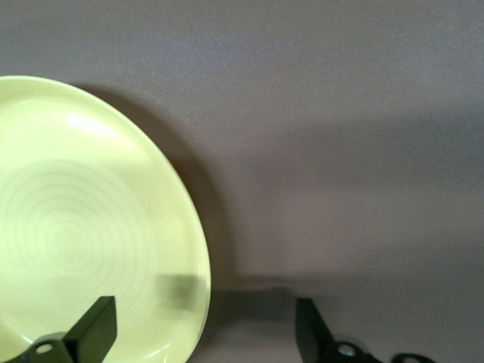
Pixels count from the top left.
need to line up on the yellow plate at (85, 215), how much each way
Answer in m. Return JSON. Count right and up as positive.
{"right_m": -0.069, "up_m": 0.046}
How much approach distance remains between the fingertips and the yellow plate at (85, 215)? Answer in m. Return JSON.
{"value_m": 0.012}
